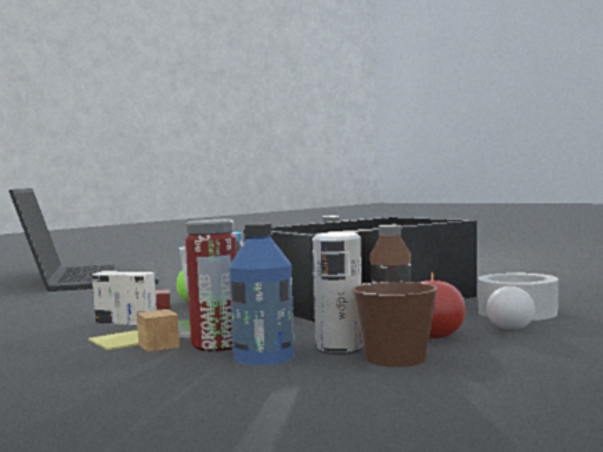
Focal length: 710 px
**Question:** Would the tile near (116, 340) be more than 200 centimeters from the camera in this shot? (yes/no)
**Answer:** No.

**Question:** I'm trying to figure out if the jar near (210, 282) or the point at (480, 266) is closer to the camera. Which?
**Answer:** Out of the jar near (210, 282) and the point at (480, 266), closest to the camera is the jar near (210, 282).

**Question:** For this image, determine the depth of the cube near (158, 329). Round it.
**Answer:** From the viewpoint of this photo, the cube near (158, 329) is 84 centimeters away.

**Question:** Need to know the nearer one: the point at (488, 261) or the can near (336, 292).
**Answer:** Between the point at (488, 261) and the can near (336, 292), the one more in the foreground is the can near (336, 292).

